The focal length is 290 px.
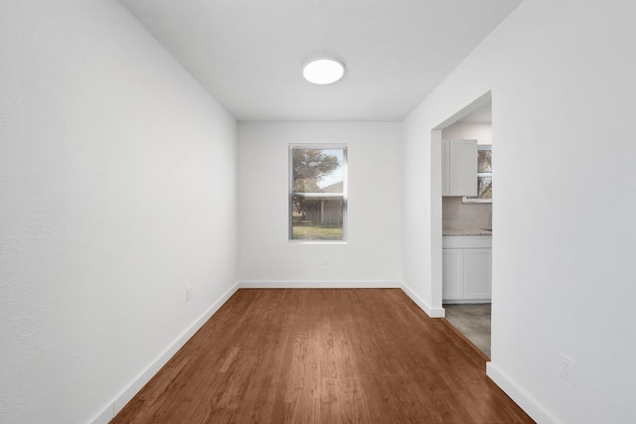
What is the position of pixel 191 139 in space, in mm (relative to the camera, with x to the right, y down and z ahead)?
(-1235, -707, 2818)

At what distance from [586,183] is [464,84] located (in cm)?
149

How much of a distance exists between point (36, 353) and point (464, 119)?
191 inches

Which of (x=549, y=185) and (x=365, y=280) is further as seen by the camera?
(x=365, y=280)

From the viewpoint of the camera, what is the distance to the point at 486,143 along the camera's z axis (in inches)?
170

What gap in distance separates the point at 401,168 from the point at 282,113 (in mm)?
1929

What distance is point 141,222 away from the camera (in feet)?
6.60

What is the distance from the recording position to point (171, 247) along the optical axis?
2420mm

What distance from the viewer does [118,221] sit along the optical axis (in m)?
1.78

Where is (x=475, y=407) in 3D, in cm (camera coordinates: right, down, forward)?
(97, 120, 178)

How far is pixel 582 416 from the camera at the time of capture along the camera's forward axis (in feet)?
4.55

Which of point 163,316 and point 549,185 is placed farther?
point 163,316

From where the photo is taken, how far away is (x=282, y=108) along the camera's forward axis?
12.4ft

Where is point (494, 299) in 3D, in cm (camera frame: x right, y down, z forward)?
(129, 64, 212)

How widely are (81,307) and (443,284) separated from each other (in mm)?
3486

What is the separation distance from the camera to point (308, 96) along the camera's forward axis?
337cm

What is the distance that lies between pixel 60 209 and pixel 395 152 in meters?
3.98

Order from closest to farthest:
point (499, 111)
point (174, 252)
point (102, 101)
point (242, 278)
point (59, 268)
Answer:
point (59, 268) < point (102, 101) < point (499, 111) < point (174, 252) < point (242, 278)

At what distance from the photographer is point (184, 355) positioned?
7.92ft

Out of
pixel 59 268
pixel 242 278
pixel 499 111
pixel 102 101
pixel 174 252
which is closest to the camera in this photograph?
pixel 59 268

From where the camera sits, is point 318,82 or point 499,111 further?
point 318,82

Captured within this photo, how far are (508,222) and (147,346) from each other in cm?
265

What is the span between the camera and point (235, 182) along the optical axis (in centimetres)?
428
